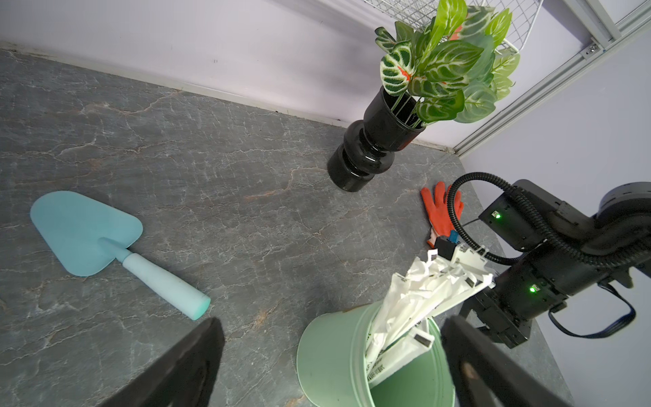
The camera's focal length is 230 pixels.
To avoid the black vase, does the gripper need to move down or up in the image?
Down
If you compare how far the mint-green cup and the teal trowel are from the gripper's fingertips, which one is farther?
The teal trowel
Which way — right or left — should the gripper move to line up with the black vase?
Right
If a person carried the mint-green cup to the black vase, would they be moving it farther from the camera or closer to the camera?
Farther
